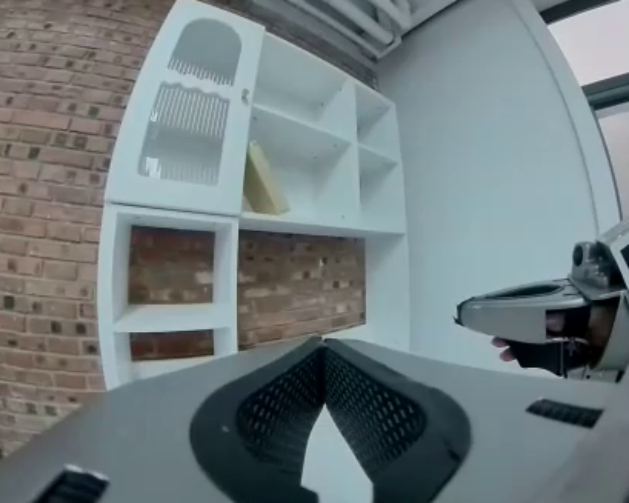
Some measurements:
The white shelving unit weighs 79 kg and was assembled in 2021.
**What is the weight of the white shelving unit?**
79 kg

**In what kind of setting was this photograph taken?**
An indoor room with a brick wall

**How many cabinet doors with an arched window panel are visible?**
One

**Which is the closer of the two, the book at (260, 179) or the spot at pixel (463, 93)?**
the book at (260, 179)

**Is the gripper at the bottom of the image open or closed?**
The gripper is closed, as the tips of its fingers meet.

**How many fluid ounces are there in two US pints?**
There are 32 US fluid ounces in two US pints.

